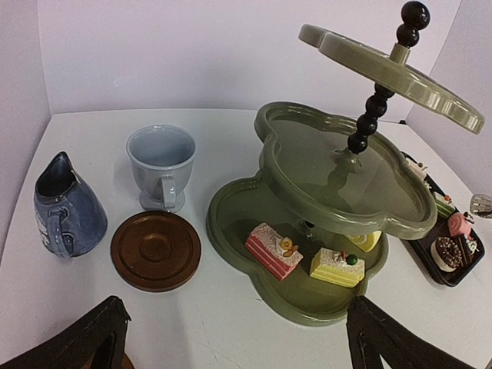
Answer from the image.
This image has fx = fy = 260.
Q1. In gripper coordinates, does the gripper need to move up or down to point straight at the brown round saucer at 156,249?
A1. down

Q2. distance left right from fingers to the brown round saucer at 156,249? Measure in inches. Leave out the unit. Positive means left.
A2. 3.9

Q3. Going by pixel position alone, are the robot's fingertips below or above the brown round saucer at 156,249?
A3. below

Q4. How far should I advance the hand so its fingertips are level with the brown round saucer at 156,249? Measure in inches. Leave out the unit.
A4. 6.7

